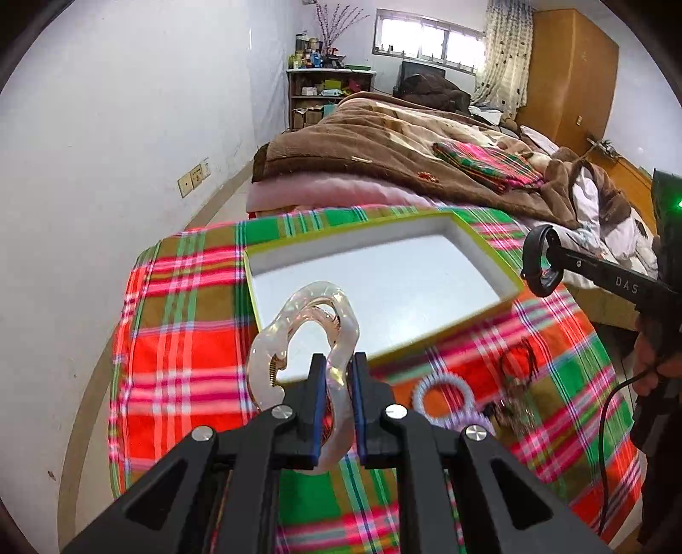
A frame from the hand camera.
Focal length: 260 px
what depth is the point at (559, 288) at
It's 0.290 m away.

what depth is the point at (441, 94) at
It's 1.640 m away.

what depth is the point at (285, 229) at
It's 0.325 m away.

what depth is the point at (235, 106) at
It's 1.132 m away.

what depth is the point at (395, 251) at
It's 0.311 m away.

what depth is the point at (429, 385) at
It's 0.201 m away.

